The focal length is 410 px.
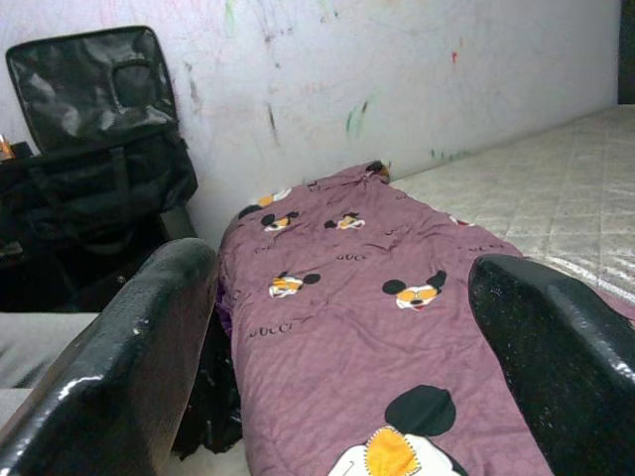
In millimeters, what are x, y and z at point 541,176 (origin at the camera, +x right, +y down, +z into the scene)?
(675, -186, 1227)

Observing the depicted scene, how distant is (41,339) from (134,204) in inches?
15.21

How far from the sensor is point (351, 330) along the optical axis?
755mm

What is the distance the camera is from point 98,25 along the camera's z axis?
3.956ft

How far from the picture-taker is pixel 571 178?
115.5 cm

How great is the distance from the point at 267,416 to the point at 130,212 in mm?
630

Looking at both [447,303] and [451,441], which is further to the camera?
[447,303]

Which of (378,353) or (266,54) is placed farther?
(266,54)

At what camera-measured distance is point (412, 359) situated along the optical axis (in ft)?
2.112

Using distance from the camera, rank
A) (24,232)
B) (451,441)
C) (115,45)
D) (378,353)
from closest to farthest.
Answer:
(451,441)
(378,353)
(24,232)
(115,45)

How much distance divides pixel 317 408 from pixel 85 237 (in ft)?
2.411

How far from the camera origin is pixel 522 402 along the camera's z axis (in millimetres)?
82

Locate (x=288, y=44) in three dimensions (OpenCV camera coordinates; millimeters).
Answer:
(-101, -637, 1335)

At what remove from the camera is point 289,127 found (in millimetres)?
1415

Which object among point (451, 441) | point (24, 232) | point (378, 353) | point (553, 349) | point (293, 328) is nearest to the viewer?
point (553, 349)

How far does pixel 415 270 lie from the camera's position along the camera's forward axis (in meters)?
0.886

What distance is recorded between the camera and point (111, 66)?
4.041 feet

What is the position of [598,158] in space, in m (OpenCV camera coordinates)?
(0.857, -0.243, 1.236)

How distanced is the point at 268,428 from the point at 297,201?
87.6 cm

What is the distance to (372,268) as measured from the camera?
94.1 centimetres

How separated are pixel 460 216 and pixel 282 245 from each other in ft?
1.650

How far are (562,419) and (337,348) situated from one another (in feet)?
2.202

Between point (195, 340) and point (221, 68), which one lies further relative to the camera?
point (221, 68)
